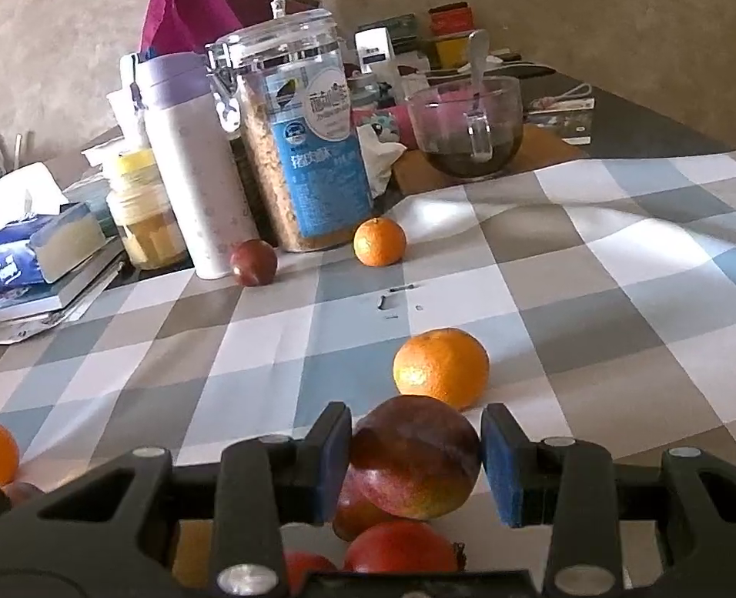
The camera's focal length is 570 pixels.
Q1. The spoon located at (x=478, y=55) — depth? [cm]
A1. about 38.0 centimetres

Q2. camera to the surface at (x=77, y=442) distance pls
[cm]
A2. about 31.3 centimetres

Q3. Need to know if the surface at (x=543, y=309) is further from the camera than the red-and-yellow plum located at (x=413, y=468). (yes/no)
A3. yes

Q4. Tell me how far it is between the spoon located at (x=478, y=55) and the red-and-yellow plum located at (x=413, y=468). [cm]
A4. about 33.5 centimetres

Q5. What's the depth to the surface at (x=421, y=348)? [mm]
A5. about 254 millimetres

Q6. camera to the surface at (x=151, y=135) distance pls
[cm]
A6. about 43.4 centimetres

